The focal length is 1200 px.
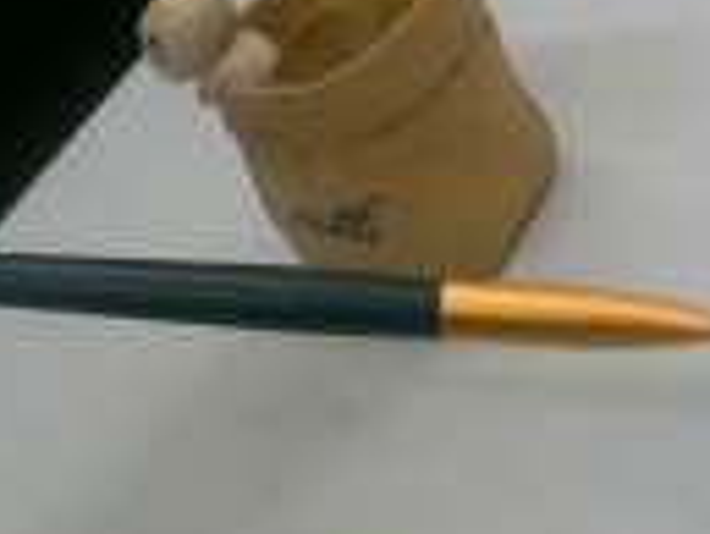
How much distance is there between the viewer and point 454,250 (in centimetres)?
32.6

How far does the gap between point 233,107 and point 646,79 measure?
12.8cm

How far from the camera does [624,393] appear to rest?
0.277 metres

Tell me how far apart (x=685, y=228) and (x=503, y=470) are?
81 millimetres

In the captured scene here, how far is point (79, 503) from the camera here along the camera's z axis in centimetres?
36.0

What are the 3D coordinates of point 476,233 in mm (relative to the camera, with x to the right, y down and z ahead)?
(32, -8, 325)

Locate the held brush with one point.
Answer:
(283,300)

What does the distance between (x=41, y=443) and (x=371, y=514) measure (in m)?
0.152

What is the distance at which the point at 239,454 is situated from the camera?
0.336m

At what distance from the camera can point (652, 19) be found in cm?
38.7

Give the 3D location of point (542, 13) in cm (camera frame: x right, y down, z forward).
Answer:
(6.5, -8.7, 42.7)

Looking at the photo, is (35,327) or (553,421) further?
(35,327)

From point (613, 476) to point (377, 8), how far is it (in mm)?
159

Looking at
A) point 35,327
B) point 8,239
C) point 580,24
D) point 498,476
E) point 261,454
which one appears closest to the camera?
point 498,476

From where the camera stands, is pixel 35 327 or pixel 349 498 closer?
pixel 349 498

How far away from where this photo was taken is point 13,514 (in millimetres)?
375

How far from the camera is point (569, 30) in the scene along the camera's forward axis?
1.341 feet

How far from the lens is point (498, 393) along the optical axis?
29.9 centimetres
